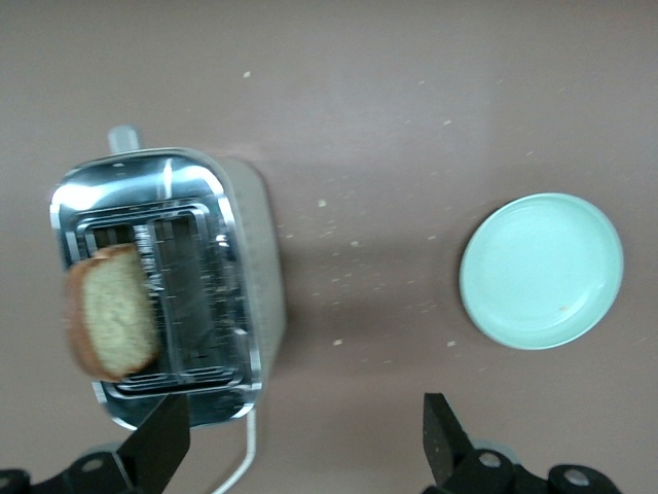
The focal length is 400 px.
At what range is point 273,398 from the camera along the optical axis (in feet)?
1.803

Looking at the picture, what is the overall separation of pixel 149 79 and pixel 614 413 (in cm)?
75.1

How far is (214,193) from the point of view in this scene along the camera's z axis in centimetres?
32.0

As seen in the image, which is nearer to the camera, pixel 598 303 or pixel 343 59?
pixel 343 59

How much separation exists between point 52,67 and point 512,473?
0.605 metres

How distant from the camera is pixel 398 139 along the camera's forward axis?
0.487 m

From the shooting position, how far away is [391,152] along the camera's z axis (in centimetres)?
49.0

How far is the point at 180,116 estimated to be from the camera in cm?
48.5

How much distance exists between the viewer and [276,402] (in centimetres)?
55.1

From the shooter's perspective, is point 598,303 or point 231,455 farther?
point 231,455

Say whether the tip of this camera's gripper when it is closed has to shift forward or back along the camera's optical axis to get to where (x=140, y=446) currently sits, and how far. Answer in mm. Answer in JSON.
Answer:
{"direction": "back", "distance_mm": 50}

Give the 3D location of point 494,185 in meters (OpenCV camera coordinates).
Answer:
(0.201, -0.082, 0.495)

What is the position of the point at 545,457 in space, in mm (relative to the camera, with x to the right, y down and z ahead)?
(302, 292, 560)

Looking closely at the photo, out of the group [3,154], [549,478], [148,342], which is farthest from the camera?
[3,154]

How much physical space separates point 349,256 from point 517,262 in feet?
0.706

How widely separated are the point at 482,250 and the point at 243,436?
16.25 inches

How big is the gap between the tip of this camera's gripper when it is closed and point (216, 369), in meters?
0.208

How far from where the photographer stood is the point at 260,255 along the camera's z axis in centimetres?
39.6

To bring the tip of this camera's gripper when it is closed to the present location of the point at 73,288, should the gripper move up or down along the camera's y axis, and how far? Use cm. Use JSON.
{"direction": "up", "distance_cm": 3.4}

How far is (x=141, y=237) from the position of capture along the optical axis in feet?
1.074

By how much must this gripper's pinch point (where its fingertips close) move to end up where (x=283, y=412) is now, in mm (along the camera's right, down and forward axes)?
(-58, 161, 388)

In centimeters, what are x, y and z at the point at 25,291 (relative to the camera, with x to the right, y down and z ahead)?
(-41.0, 5.4, 52.6)

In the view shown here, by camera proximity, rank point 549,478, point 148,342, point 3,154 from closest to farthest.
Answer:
1. point 549,478
2. point 148,342
3. point 3,154

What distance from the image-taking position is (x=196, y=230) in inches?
12.87

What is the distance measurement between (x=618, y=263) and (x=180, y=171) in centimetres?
51.2

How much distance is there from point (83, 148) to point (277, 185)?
246 millimetres

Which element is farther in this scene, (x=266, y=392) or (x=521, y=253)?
(x=266, y=392)
